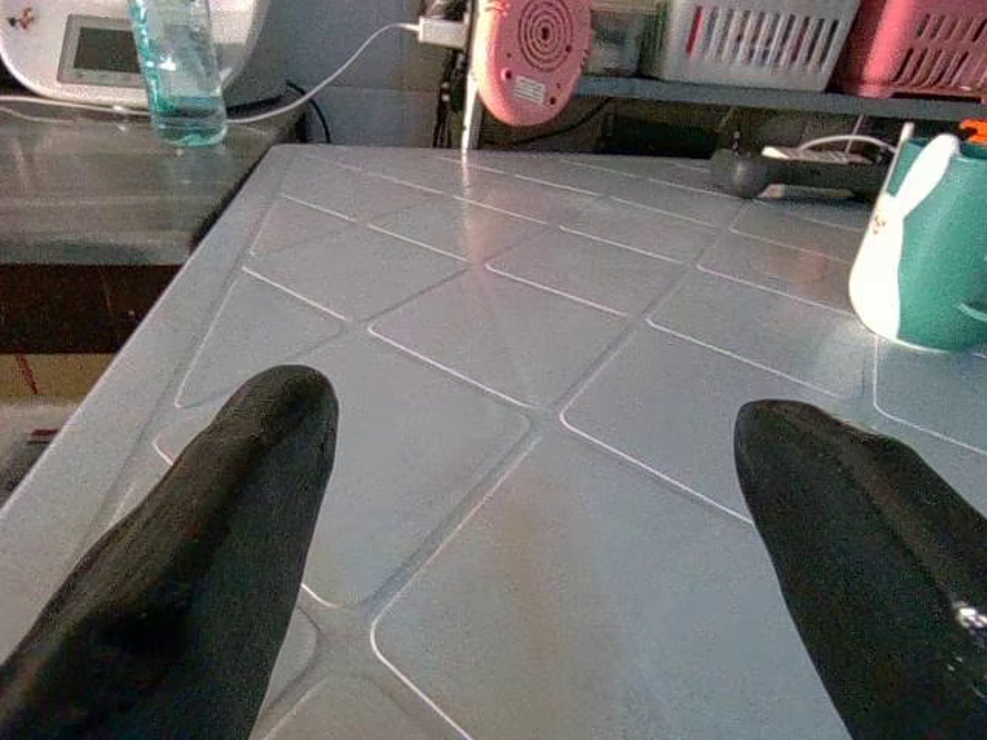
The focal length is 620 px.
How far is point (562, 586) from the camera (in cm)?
16.4
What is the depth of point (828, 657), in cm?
7.5
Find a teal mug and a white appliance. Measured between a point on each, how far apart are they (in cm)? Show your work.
Teal mug: at (919, 269), depth ≈ 29.8 cm
White appliance: at (70, 50), depth ≈ 66.4 cm
Offset across the image ≈ 72.5 cm
Depth offset = 66.4 - 29.8 = 36.6 cm
Straight-line distance = √(offset across the image² + depth offset²) = √(72.5² + 36.6²) = 81.2 cm
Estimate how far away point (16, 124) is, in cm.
62.2
